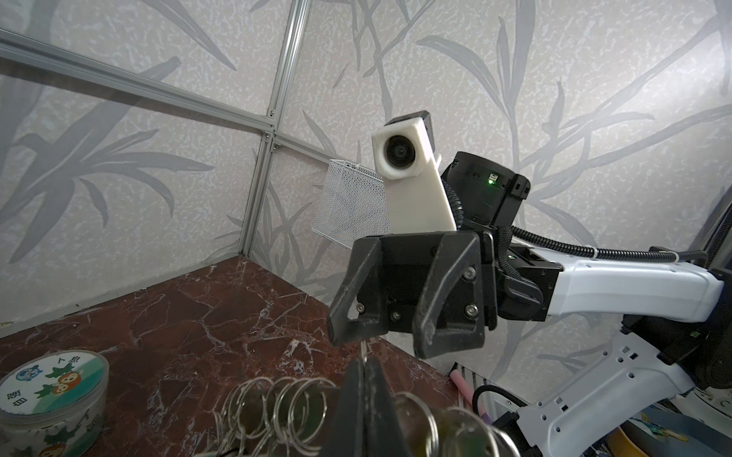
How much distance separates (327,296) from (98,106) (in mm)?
628

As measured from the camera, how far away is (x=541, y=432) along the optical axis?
0.345m

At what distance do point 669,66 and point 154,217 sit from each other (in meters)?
1.084

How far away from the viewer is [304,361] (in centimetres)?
53.1

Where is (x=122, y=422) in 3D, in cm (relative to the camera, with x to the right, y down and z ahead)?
(-32.2, 24.3, 34.2)

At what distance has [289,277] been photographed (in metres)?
0.839

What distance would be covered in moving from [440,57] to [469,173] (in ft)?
1.667

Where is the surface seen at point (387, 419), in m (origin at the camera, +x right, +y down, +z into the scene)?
(0.006, 0.046, 0.066)

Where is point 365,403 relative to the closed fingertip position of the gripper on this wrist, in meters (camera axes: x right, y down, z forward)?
(0.001, -0.005, -0.022)

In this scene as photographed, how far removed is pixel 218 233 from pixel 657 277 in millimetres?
879

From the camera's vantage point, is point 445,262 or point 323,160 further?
point 323,160

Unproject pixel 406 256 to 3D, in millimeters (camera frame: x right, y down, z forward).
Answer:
(30, 20, 184)

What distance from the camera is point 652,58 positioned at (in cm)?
49.7

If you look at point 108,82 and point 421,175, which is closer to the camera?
point 421,175

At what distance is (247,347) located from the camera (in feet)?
1.681

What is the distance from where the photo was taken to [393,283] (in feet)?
0.639

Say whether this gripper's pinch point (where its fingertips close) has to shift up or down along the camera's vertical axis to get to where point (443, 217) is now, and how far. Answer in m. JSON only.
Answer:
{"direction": "up", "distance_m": 0.058}

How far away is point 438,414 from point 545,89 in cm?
68.8

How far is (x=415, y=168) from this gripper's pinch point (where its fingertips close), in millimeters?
116

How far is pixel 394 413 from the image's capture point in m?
0.068

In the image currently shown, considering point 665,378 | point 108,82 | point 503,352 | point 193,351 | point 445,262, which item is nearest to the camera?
point 445,262

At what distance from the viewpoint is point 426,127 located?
17.2 centimetres

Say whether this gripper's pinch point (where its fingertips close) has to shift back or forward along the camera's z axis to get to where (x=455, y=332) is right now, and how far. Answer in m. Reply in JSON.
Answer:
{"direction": "forward", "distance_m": 0.048}

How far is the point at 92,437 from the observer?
0.308m

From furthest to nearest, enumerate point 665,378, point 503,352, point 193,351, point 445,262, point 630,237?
point 503,352, point 630,237, point 193,351, point 665,378, point 445,262

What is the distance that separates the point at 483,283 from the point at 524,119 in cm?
55.9

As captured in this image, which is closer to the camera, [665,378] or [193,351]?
[665,378]
